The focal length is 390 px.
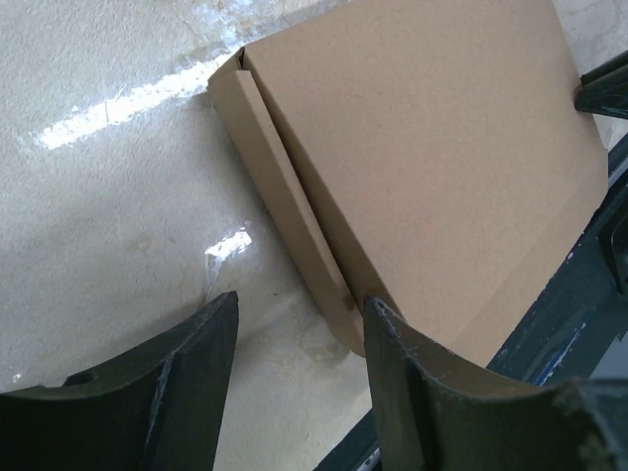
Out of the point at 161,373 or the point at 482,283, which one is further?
the point at 482,283

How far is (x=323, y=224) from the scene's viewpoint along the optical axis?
14.5 centimetres

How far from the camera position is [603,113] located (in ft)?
0.709

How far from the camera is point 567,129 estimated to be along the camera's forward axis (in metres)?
0.215

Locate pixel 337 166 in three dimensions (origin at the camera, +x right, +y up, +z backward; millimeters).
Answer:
(8, 24, -137)

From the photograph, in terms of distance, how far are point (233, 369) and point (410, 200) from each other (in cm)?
10.4

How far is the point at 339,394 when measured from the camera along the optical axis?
20.0 cm

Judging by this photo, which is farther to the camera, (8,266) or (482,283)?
(482,283)

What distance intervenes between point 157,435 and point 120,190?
3.82 inches

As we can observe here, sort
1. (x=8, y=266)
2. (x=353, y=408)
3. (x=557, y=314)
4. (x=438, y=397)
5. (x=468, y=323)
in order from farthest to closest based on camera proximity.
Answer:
1. (x=557, y=314)
2. (x=353, y=408)
3. (x=468, y=323)
4. (x=8, y=266)
5. (x=438, y=397)

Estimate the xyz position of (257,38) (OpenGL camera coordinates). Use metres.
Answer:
(-0.024, 0.084, -0.164)

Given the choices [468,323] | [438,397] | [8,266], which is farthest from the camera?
[468,323]

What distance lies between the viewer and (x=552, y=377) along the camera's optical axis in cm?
29.6

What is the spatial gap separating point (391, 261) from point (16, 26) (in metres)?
0.147

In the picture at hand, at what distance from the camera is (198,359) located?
9.8 cm

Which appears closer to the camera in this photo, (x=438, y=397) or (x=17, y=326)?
(x=438, y=397)

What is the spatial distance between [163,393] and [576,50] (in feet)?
1.204

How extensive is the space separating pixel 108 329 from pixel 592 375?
0.383m

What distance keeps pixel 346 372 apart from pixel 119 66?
0.559 feet

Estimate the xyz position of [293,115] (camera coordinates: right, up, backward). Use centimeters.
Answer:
(-0.7, 4.0, -13.0)

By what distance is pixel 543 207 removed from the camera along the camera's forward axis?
0.197 metres

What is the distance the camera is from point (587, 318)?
12.63 inches

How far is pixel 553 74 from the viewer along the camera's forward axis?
0.209m
